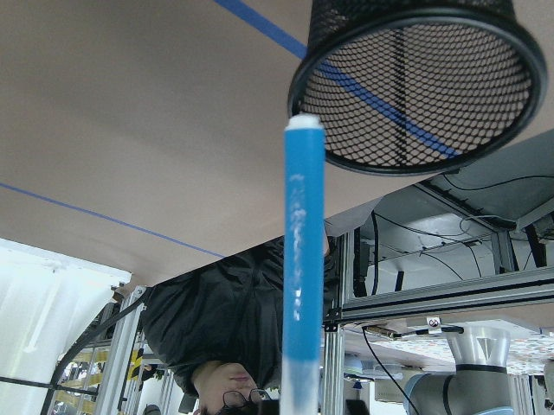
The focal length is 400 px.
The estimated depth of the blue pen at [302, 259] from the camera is 12.6 centimetres.
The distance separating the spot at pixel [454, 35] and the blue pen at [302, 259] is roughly 12.9 centimetres.
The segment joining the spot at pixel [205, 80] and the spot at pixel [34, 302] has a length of 68.2 centimetres.
